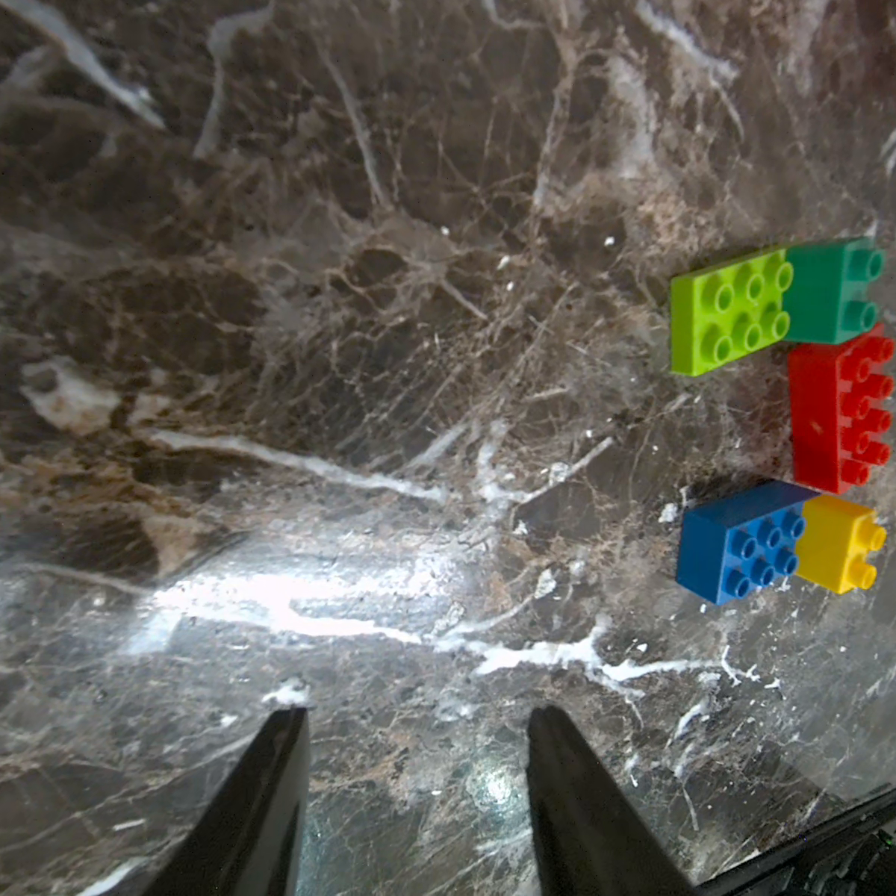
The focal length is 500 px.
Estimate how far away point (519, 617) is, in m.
0.179
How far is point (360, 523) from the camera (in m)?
0.142
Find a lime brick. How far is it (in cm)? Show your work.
Pixel: (729, 315)
Opposite edges: (716, 265), (742, 356)
Apparent size = √((742 − 716)² + (356 − 265)²) = 95 px
True size ≈ 3.2 cm
Distance = focal length × true size ÷ apparent size = 500 × 3.2 ÷ 95 = 16.8 cm
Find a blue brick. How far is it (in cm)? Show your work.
Pixel: (738, 533)
Opposite edges: (678, 567), (804, 522)
Apparent size = √((804 − 678)² + (567 − 522)²) = 134 px
True size ≈ 5.2 cm
Distance = focal length × true size ÷ apparent size = 500 × 5.2 ÷ 134 = 19.4 cm
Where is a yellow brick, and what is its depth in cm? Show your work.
Pixel: (843, 536)
Opposite edges: (828, 588), (849, 502)
Apparent size = √((849 − 828)² + (588 − 502)²) = 89 px
True size ≈ 3.4 cm
Distance = focal length × true size ÷ apparent size = 500 × 3.4 ÷ 89 = 19.1 cm
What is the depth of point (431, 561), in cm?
15.6
